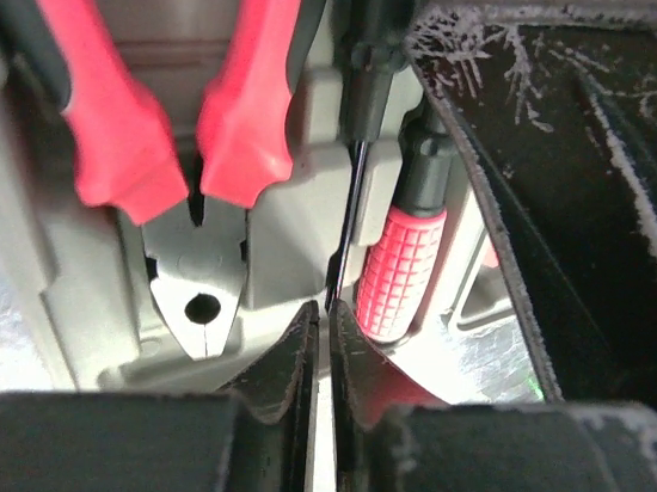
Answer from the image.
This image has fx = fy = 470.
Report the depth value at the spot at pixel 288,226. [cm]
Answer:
11.8 centimeters.
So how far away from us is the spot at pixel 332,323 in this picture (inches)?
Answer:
4.9 inches.
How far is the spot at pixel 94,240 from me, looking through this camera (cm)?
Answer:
9.3 centimeters.
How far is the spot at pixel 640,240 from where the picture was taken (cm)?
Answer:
6.5 centimeters.
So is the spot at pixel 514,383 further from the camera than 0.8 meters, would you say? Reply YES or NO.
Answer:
NO.
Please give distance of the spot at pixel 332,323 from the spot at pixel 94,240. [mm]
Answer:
61 millimeters.
